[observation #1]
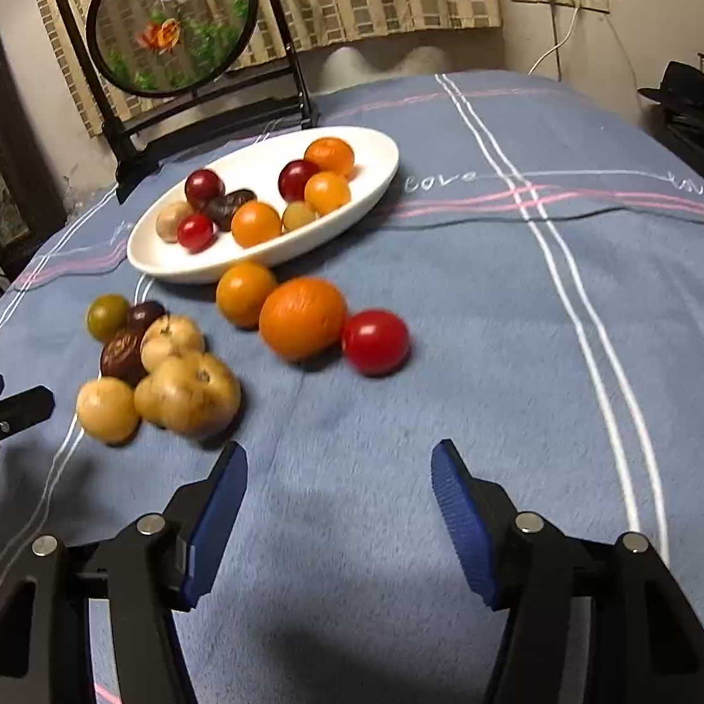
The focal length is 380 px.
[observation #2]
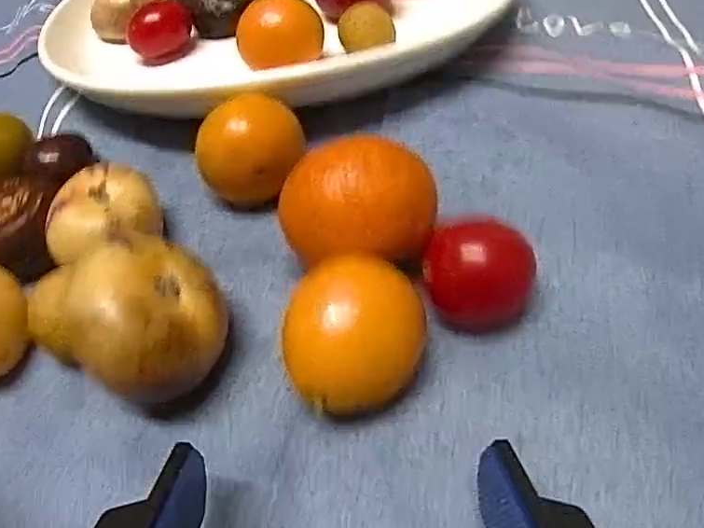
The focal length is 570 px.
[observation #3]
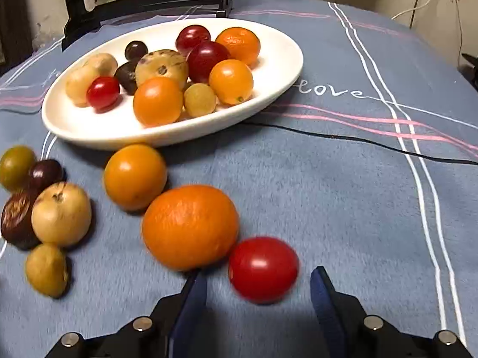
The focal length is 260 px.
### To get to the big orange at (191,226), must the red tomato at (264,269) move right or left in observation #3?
left

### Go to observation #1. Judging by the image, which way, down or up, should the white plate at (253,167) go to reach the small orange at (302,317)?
down

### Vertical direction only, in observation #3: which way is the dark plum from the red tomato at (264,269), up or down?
up

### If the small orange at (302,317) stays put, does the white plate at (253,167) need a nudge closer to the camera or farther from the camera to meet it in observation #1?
closer

